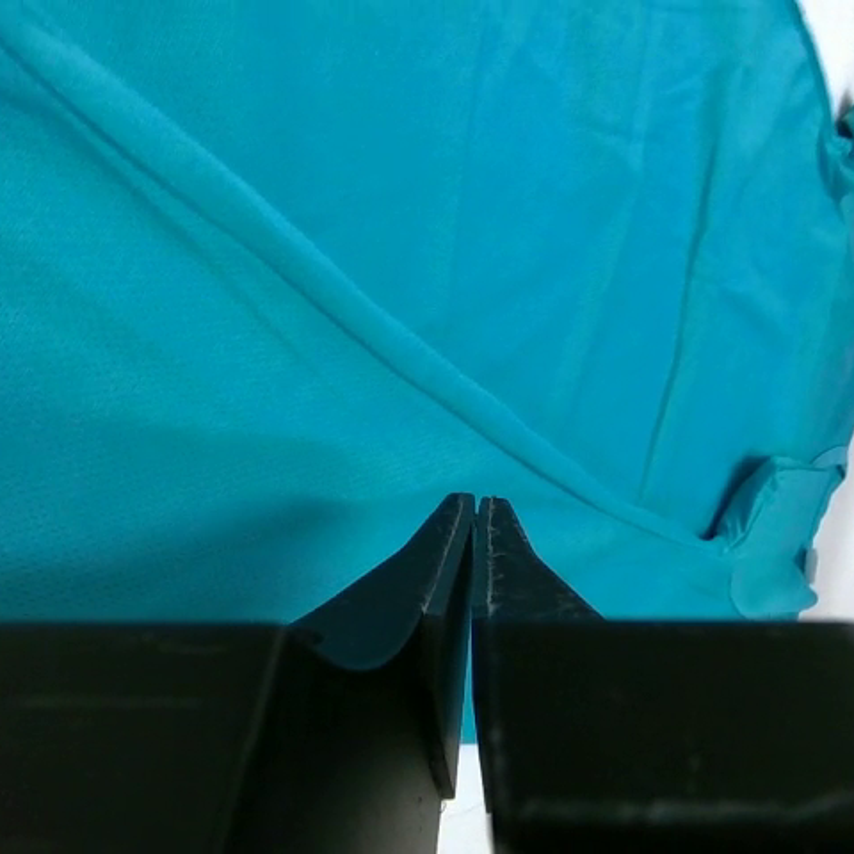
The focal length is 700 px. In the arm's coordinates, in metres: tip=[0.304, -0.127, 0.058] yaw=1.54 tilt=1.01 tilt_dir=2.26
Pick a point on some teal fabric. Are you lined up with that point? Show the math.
Teal fabric: at (310, 267)
Spot straight below the gripper: (346, 467)
Error right in the picture ≈ -0.009 m
Error up in the picture ≈ 0.050 m
Picture right, in the arm's axes = (cos(yaw), sin(yaw)) = (cos(1.54), sin(1.54)) = (0.031, 1.000)
Picture up, in the arm's axes = (-sin(yaw), cos(yaw)) = (-1.000, 0.031)
Move = error right * picture right + error up * picture up = -0.009 * (0.031, 1.000) + 0.050 * (-1.000, 0.031) = (-0.050, -0.007) m
Target = tip + move = (0.304, -0.127) + (-0.050, -0.007) = (0.254, -0.134) m
Length of the move = sqrt((-0.050)^2 + (-0.007)^2) = 0.050 m
Lined up (within 0.02 m)? 0.050 >= 0.02, so no
